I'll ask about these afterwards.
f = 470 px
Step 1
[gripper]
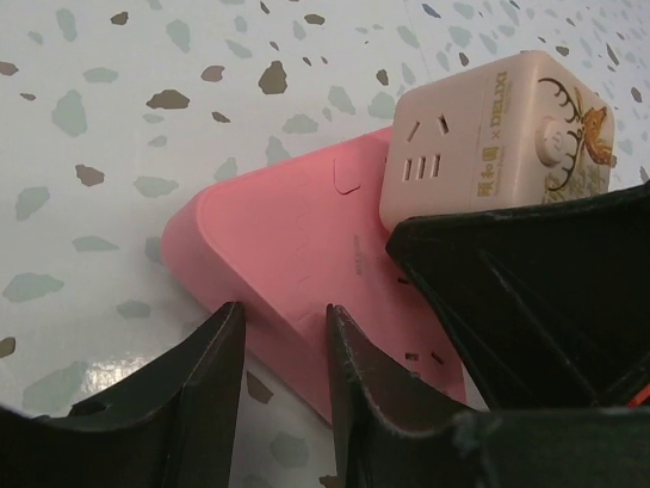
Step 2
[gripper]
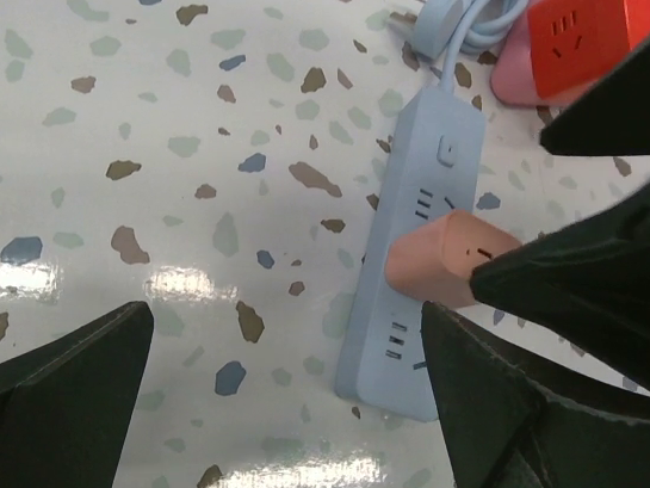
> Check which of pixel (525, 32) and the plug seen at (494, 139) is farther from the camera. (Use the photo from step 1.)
pixel (525, 32)
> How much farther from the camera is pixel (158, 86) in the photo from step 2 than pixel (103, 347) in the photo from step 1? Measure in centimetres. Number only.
6.5
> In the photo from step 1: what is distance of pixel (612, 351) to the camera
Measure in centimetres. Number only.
10.3
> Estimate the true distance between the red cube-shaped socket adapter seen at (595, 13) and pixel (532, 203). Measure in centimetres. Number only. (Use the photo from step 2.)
11.2
